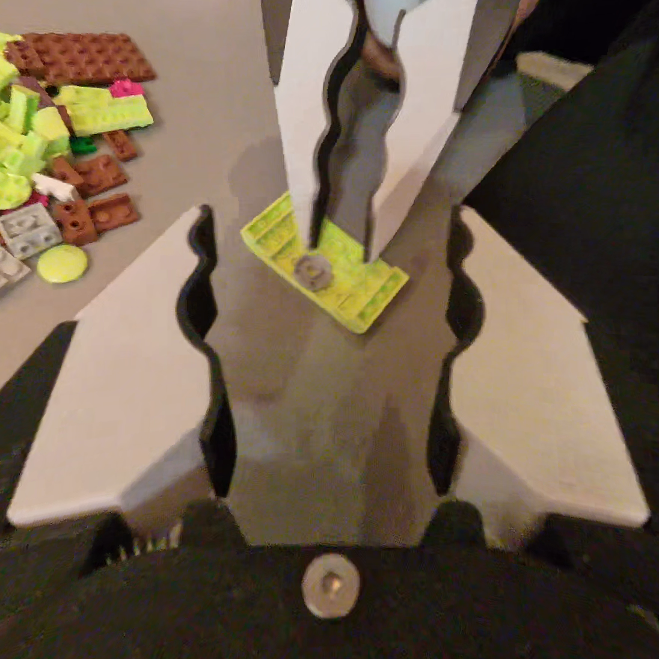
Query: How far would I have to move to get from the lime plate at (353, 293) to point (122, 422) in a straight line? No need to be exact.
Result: around 131 mm
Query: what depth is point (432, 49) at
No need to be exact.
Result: around 155 mm
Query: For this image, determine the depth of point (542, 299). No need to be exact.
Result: around 95 mm
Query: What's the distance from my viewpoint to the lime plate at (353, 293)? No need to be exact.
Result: around 196 mm
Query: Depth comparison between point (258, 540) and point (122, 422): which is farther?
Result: point (258, 540)
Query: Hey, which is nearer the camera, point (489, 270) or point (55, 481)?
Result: point (55, 481)
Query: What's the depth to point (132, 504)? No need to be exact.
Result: around 66 mm
